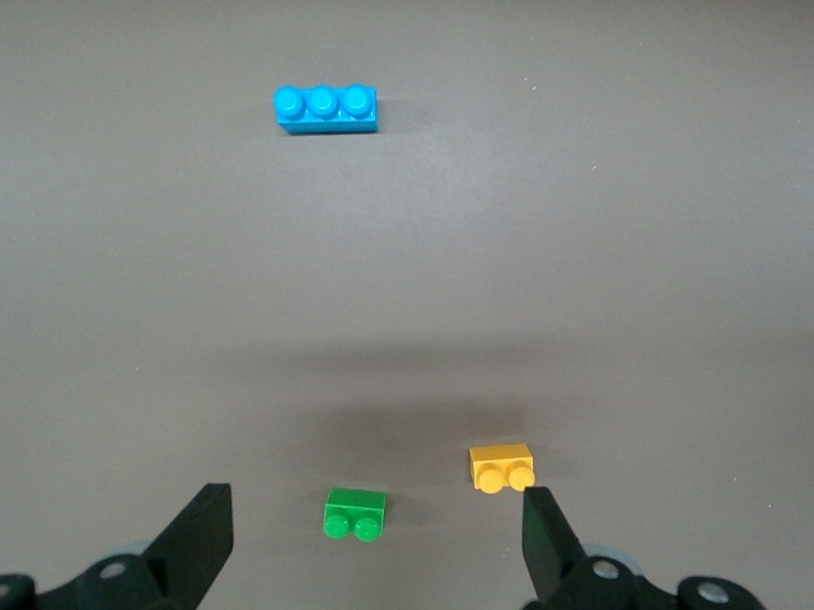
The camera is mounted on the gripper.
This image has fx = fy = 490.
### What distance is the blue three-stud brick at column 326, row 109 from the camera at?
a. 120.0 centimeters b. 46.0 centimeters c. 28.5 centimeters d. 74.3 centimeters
b.

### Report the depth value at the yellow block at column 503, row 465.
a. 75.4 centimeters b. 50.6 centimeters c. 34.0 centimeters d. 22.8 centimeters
b.

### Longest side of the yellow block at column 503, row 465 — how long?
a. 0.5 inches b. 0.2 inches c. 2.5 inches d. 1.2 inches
c.

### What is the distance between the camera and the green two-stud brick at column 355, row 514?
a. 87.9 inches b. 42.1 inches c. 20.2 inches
c.

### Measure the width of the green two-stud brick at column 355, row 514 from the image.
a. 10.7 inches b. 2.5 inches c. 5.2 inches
b.

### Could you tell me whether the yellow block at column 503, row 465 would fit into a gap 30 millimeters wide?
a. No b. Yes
a.

